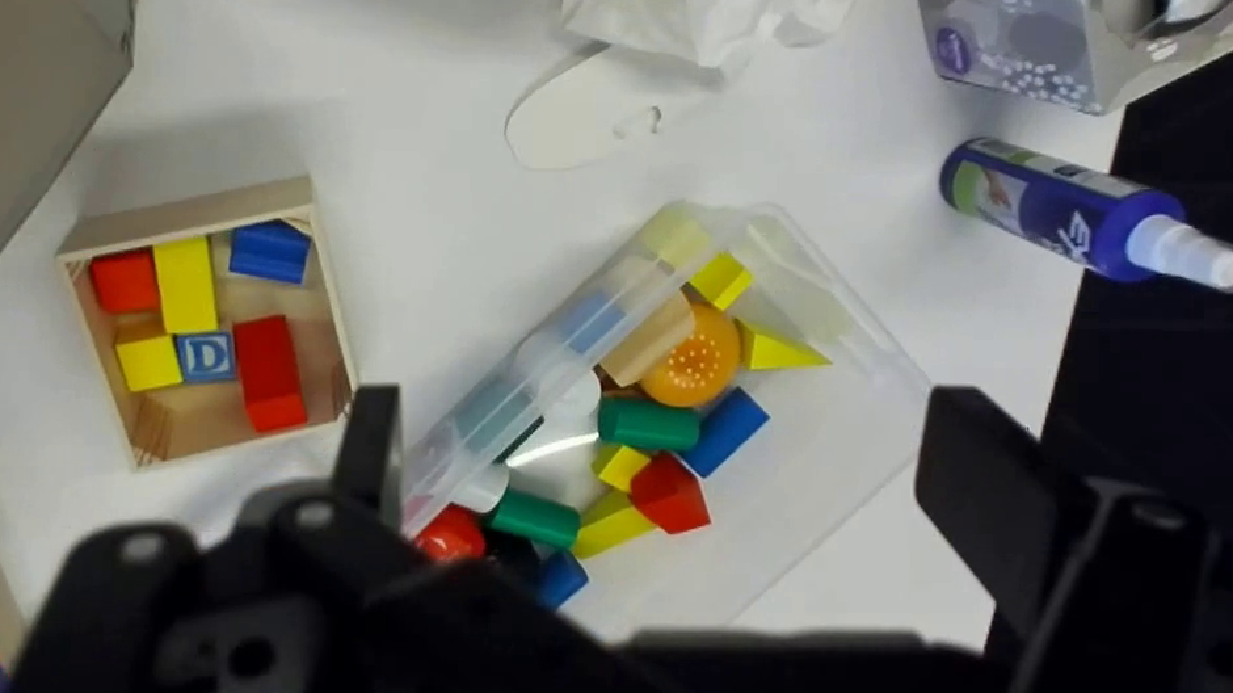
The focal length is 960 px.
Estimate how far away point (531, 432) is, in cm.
62.3
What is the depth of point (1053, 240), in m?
0.557
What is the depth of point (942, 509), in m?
0.152
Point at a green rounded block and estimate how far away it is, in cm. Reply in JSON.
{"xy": [642, 424], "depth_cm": 62.1}
